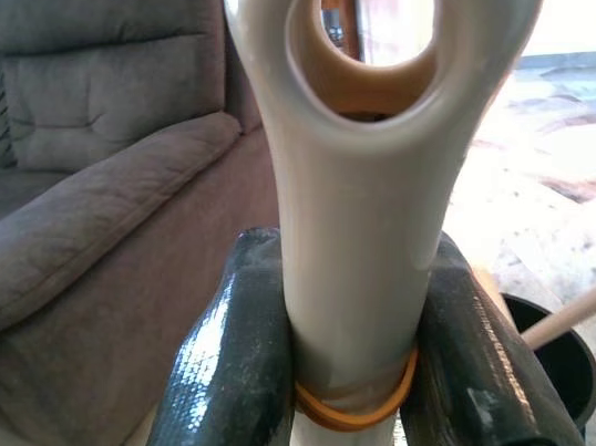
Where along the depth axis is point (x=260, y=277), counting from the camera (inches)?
2.6 in
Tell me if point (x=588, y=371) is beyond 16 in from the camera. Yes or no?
yes
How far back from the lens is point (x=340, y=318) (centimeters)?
6.0 cm
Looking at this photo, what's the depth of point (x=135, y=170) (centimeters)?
84.8 cm
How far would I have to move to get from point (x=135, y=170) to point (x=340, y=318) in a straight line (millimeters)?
853 mm
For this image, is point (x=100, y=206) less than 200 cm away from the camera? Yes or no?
yes
